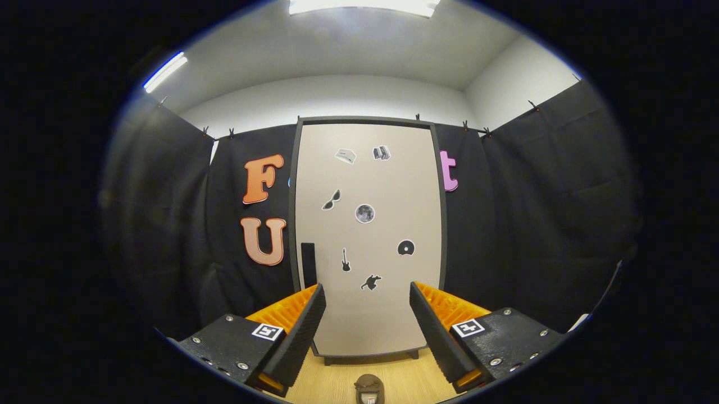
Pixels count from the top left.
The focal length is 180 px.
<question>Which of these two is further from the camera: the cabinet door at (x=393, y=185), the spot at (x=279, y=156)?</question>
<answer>The spot at (x=279, y=156).</answer>
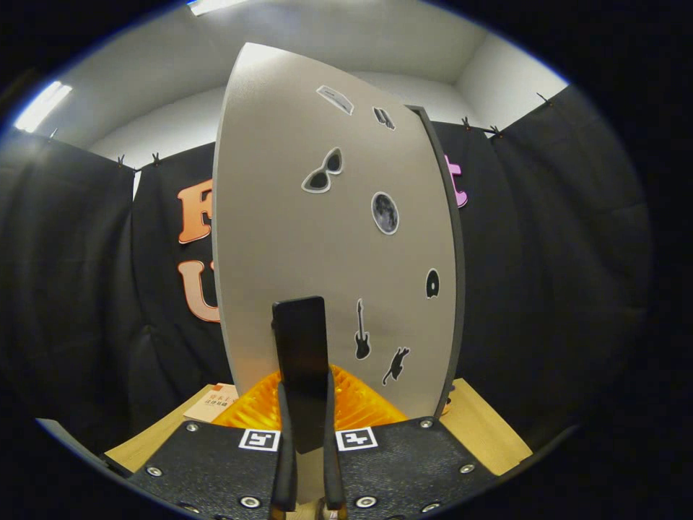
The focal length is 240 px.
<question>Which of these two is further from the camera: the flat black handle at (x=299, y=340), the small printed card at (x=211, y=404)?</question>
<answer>The small printed card.</answer>
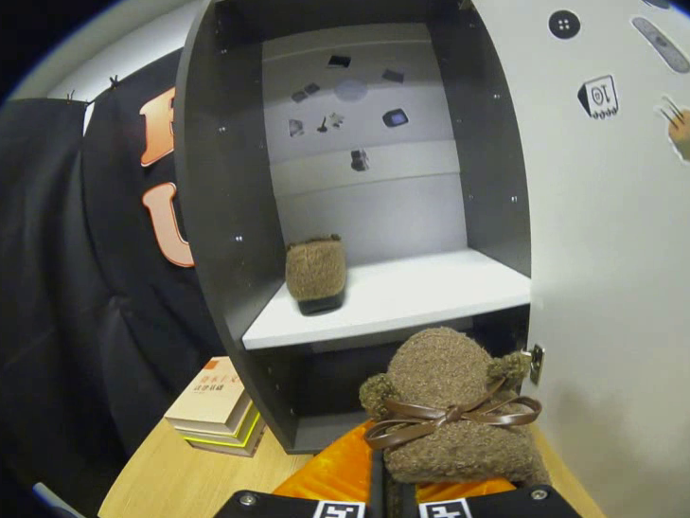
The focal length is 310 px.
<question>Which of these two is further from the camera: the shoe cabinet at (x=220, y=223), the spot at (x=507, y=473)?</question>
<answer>The shoe cabinet at (x=220, y=223).</answer>
